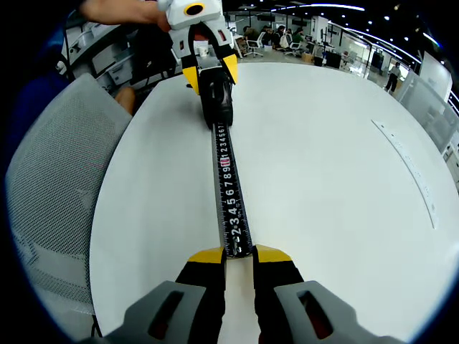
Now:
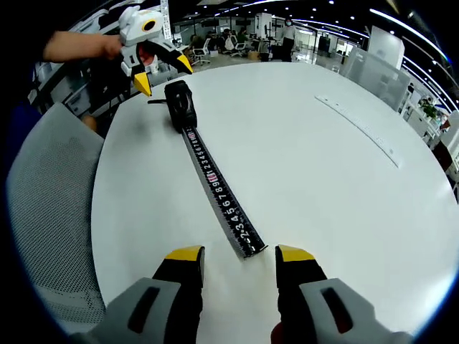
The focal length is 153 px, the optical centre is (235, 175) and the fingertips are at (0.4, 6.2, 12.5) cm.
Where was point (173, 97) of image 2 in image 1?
[207, 85]
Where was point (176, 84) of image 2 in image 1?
[216, 71]
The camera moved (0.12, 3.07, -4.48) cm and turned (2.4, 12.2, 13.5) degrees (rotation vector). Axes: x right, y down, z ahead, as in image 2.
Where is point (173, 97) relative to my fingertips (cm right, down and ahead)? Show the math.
In image 1: (207, 85)
Lens distortion: too large to triangulate
Depth by eye ~ 21.8 cm
Right of the camera ~ -10.4 cm
Down from the camera ~ -13.3 cm
From the fingertips = (right, down, depth) - fingertips = (-10.4, -13.3, 21.8) - (0.4, 6.2, 12.5) = (-10.8, -19.5, 9.3) cm
Is that point where the fingertips would close? no
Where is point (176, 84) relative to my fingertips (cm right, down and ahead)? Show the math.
In image 1: (216, 71)
Lens distortion: too large to triangulate
Depth by eye ~ 22.1 cm
Right of the camera ~ -10.3 cm
Down from the camera ~ -16.2 cm
From the fingertips = (right, down, depth) - fingertips = (-10.3, -16.2, 22.1) - (0.4, 6.2, 12.5) = (-10.7, -22.4, 9.6) cm
Is that point where the fingertips would close? no
